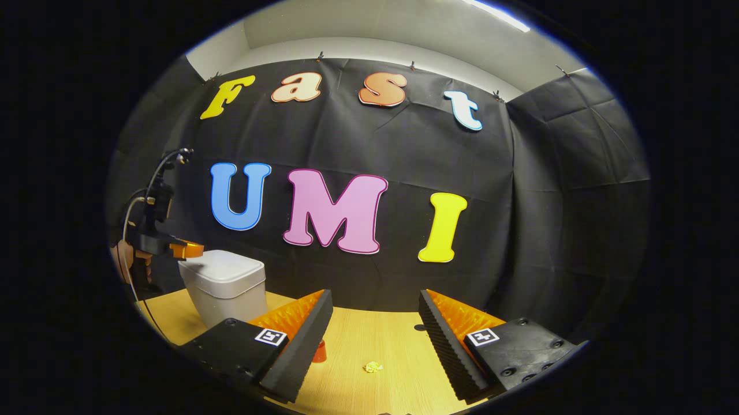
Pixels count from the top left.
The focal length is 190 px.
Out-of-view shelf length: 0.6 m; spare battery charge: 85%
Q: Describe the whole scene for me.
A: A gripper with black and orange jaws reaches over a light wooden table, where there is a small yellow item and something red partly hidden by the left jaw. Behind it, colourful letters spelling "Fast UMI" hang on a black backdrop. A white container stands on the left, next to another device with an orange tip.
Q: Estimate how far from the lens the spot at (336, 295) is. Use inches. Answer in JSON.
A: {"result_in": 26.6}
Q: Let me know the depth of the spot at (419, 170). Use inches. Answer in JSON.
A: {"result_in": 25.8}
Q: Check if the spot near (369, 334) is closer to camera than the garbage bin near (226, 288). Answer in JSON.
A: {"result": false}
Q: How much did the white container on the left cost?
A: Can't tell from the photo.
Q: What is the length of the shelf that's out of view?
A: The shelf is 0.6 m long.
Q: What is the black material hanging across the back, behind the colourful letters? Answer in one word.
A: Cloth
Q: Give an estimate of the distance between the spot at (291, 235) and the garbage bin near (226, 288). Use inches. Answer in JSON.
A: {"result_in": 15.1}
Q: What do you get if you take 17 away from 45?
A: 28
